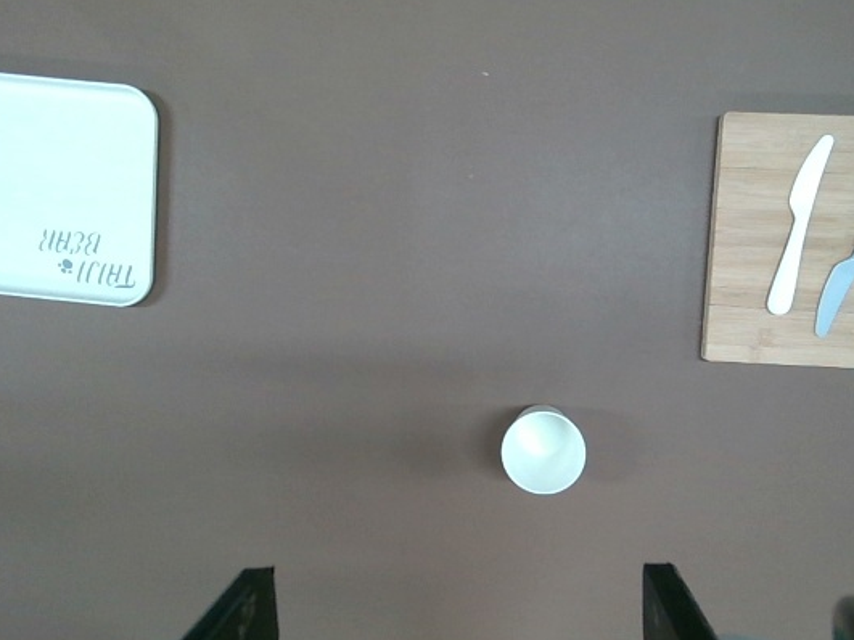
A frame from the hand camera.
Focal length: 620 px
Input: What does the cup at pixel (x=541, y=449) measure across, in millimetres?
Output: 77mm
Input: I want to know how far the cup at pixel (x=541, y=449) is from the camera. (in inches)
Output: 22.3in
